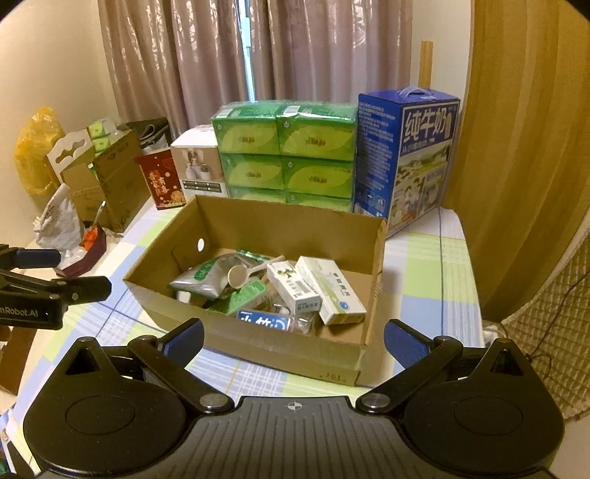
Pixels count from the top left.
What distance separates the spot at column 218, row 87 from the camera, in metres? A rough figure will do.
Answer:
about 1.28 metres
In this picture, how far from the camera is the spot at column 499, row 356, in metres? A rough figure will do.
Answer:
about 0.07 metres
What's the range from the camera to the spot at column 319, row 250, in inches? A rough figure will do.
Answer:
about 18 inches
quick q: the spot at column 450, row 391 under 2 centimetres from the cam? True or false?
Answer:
false
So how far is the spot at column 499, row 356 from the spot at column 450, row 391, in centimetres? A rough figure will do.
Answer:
about 3 centimetres
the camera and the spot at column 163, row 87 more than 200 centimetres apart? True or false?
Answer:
false
